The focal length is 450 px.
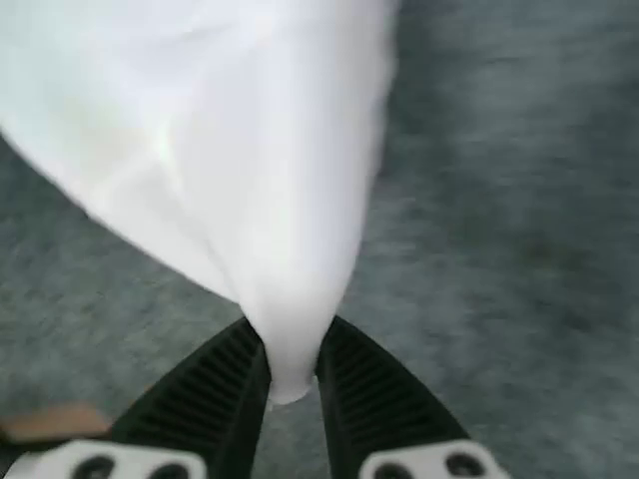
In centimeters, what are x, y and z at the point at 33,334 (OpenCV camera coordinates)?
(-15.2, 4.9, 23.2)

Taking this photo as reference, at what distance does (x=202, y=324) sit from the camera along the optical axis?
0.763 feet

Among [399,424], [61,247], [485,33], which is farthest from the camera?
[61,247]

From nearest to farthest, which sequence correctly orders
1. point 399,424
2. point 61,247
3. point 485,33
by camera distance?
1. point 399,424
2. point 485,33
3. point 61,247

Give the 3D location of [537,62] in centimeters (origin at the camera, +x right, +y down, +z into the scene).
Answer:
(8.4, -7.2, 18.2)

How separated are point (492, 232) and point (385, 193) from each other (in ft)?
0.18

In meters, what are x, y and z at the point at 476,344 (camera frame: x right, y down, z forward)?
(0.079, 0.056, 0.241)

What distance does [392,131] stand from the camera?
0.19 metres

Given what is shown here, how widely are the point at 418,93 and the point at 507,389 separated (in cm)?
17.1

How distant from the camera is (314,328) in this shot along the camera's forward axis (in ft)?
0.40

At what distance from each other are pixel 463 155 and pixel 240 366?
0.463 feet

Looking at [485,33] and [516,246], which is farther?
[516,246]

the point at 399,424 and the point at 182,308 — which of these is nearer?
the point at 399,424

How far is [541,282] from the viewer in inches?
8.92

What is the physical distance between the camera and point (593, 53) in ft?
0.59

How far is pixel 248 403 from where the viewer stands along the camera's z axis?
9.6cm

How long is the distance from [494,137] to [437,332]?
0.340ft

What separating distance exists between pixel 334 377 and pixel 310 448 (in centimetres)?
18.8

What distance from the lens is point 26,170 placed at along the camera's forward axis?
19.9cm

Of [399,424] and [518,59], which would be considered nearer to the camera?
[399,424]

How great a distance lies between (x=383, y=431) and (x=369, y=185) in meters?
0.13

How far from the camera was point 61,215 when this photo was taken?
0.683 feet

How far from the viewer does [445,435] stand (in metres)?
0.08
